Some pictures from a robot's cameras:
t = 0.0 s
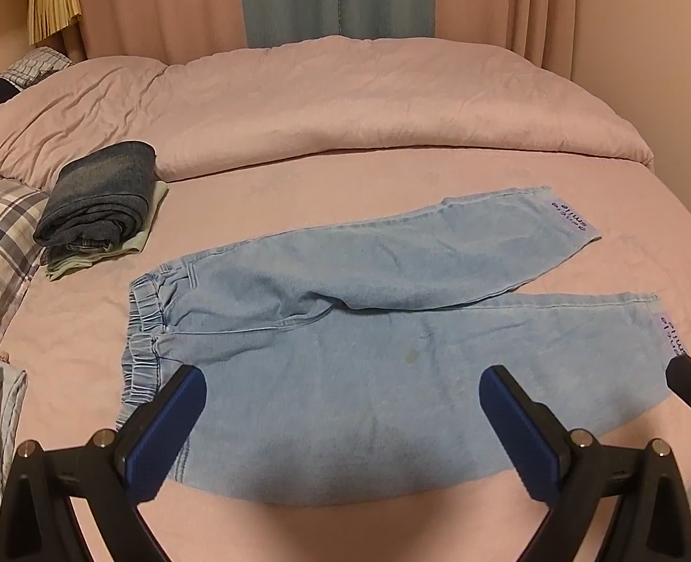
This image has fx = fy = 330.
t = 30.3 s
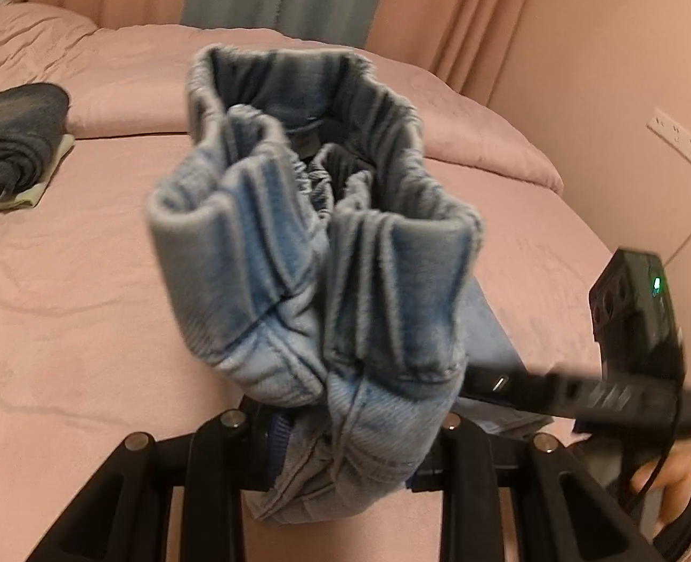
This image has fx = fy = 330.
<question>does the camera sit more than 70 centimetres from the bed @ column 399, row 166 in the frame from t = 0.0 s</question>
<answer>Nope</answer>
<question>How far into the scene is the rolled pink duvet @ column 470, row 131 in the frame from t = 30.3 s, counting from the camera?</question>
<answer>Approximately 62.5 centimetres</answer>
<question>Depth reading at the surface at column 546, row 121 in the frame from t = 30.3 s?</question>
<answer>Approximately 104.8 centimetres</answer>
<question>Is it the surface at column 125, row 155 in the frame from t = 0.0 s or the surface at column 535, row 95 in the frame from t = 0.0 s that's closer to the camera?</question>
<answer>The surface at column 125, row 155 in the frame from t = 0.0 s</answer>
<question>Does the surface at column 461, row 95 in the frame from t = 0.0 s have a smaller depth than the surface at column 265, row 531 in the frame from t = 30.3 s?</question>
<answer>Nope</answer>
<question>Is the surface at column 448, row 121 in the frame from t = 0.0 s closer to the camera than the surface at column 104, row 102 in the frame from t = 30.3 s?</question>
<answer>Nope</answer>
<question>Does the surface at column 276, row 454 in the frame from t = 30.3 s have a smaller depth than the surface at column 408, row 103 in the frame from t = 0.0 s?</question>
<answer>Yep</answer>
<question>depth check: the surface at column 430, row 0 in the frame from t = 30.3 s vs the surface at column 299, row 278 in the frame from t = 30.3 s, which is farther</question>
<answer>The surface at column 430, row 0 in the frame from t = 30.3 s</answer>
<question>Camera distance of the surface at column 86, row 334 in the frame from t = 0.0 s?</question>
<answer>Approximately 33.4 centimetres</answer>
